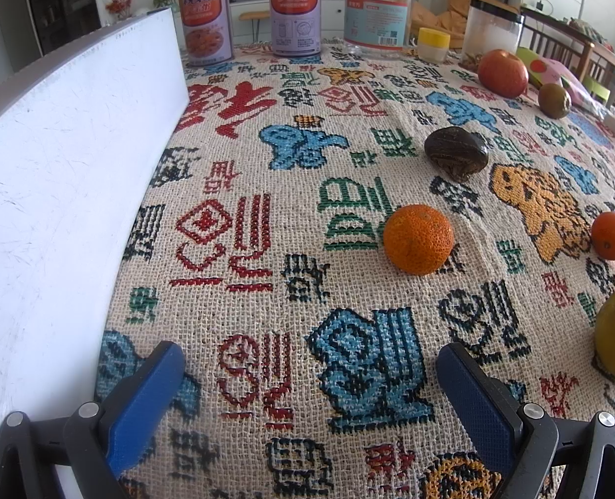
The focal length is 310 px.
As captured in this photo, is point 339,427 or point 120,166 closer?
point 339,427

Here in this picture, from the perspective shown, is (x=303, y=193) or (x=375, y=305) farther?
(x=303, y=193)

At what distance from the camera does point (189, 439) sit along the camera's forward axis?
3.57 inches

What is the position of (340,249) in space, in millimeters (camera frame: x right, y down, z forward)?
(15, 0, 144)

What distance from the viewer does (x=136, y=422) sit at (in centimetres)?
6.7

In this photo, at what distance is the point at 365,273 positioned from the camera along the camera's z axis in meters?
0.135

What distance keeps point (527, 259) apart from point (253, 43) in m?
0.460

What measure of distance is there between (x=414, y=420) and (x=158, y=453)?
97 mm

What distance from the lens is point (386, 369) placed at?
0.108m

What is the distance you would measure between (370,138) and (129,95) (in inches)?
6.42

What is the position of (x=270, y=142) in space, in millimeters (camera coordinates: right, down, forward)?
(-26, -75, 202)

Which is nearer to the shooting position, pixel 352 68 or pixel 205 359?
pixel 205 359

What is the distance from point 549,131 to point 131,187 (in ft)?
1.309

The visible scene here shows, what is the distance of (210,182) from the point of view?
0.581 feet

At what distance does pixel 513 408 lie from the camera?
6.1 cm

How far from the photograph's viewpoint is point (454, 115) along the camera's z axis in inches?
9.32

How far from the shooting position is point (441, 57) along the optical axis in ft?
1.116

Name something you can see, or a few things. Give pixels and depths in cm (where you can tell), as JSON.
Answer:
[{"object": "clear jar", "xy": [377, 11]}, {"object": "small mandarin", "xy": [609, 234]}, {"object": "small yellow-lidded jar", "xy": [434, 44], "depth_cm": 32.8}, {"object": "white canister", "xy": [493, 33], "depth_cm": 28.9}, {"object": "brownish fruit", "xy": [554, 100]}, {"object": "red apple", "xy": [503, 73], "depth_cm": 26.8}]
